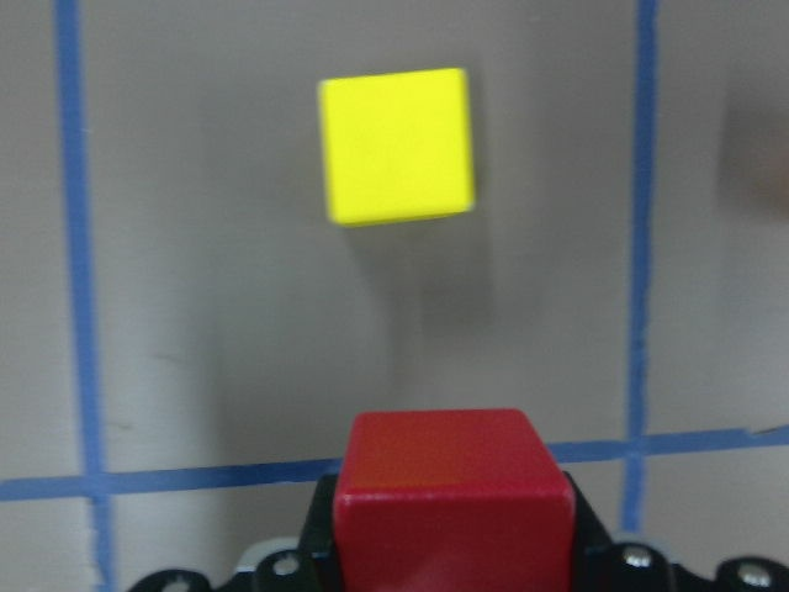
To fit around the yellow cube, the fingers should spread 5.2cm.
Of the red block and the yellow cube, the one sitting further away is the yellow cube.
